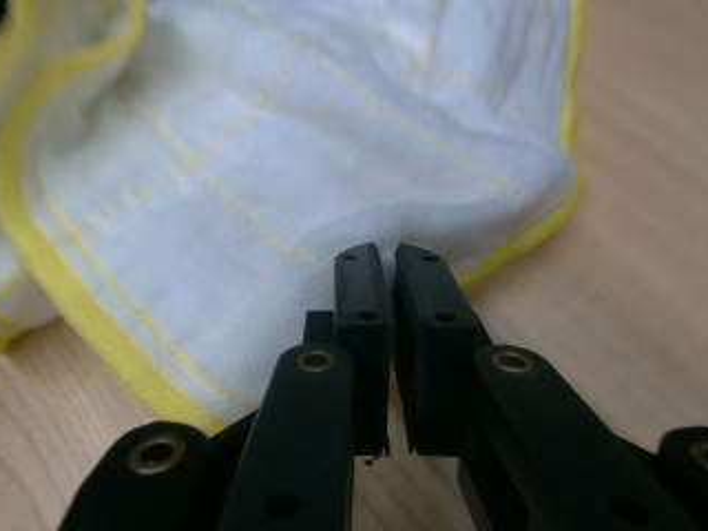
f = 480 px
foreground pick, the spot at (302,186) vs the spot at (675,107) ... the spot at (302,186)
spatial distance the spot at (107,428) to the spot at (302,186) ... 3.1 inches
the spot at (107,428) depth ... 4.6 inches
